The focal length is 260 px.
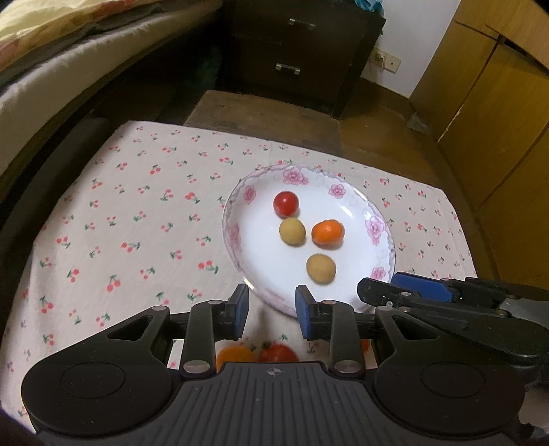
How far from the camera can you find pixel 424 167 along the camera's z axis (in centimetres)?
100.3

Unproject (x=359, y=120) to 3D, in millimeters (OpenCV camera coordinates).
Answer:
(402, -524, 1076)

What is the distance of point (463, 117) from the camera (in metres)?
0.776

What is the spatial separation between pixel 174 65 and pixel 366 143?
794mm

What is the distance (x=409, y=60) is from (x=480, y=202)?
35.08 inches

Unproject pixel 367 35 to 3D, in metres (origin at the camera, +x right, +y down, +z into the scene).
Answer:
(0.343, -0.717, 0.685)

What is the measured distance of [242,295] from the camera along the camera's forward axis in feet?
0.439

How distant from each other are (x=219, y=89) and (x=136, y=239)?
3.027 feet

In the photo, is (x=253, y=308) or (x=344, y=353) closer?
(x=344, y=353)

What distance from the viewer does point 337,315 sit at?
0.096 meters

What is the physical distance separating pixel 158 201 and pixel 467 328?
11.51 inches

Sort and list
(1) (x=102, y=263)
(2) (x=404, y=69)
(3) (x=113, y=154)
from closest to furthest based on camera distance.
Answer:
(1) (x=102, y=263) < (3) (x=113, y=154) < (2) (x=404, y=69)

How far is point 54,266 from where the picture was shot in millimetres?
184

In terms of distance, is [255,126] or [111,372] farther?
[255,126]

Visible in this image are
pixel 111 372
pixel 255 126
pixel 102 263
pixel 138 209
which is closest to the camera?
pixel 111 372

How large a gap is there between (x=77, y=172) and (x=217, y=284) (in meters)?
0.238

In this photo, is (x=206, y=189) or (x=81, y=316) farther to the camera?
(x=206, y=189)

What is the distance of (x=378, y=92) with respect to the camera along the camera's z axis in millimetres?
1203

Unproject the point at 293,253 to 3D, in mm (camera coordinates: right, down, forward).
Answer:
(21, 22, 265)

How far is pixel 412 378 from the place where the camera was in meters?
0.051

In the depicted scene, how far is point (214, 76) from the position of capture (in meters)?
0.825

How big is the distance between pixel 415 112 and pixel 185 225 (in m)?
1.399

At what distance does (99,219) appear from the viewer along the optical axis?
231 mm
